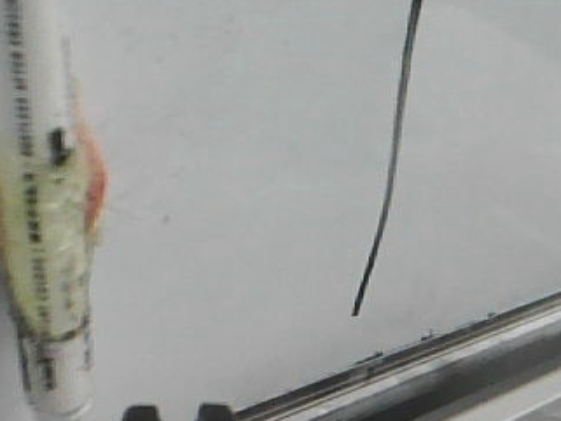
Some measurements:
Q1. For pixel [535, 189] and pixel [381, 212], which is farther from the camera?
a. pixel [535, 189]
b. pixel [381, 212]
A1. a.

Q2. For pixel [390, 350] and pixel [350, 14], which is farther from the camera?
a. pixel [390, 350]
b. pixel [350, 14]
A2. a.

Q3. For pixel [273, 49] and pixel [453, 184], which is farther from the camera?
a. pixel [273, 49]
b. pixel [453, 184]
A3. b.

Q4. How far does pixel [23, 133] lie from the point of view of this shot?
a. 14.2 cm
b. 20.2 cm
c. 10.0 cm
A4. a.

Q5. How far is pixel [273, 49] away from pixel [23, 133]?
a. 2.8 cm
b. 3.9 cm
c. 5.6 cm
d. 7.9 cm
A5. d.

